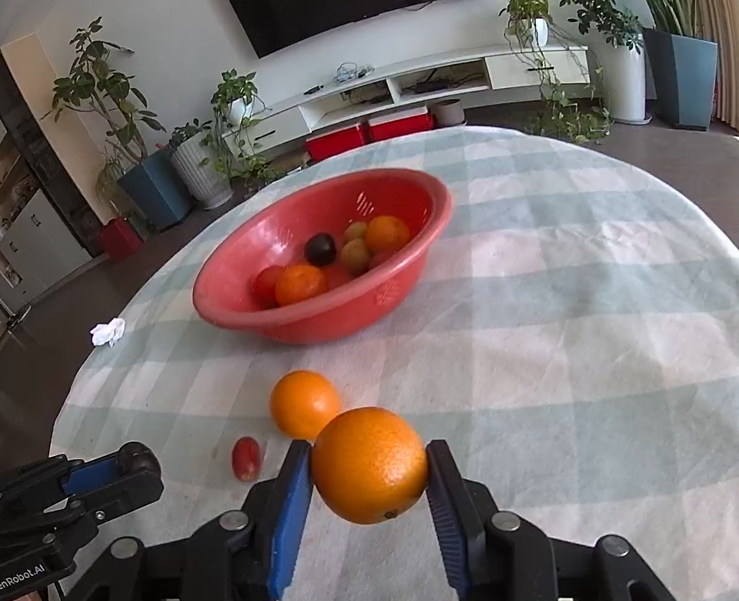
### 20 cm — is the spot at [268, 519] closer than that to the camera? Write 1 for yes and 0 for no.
1

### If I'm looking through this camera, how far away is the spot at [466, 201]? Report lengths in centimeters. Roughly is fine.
The spot at [466, 201] sits about 34 cm away.

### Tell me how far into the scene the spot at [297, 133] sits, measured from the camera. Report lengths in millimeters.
The depth is 1959 mm.

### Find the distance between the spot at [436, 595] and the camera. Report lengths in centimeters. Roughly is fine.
Close to 12 cm.

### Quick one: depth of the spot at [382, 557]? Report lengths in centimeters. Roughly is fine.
Approximately 14 cm.

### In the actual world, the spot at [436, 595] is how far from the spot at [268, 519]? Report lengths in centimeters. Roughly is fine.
Roughly 10 cm in a straight line.

